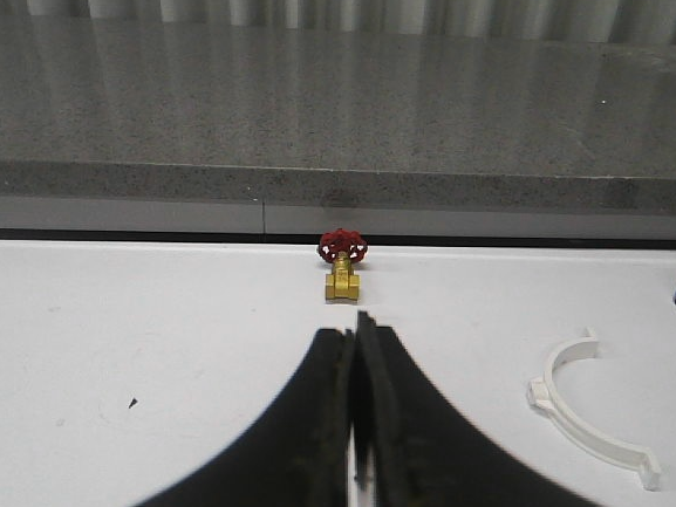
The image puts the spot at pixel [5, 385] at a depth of 47.0 centimeters.
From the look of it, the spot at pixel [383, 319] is 55.3 centimeters from the camera.
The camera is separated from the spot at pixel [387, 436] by 8.0 centimeters.
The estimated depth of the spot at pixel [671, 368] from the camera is 50.4 centimeters.
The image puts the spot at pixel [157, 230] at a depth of 64.7 centimeters.
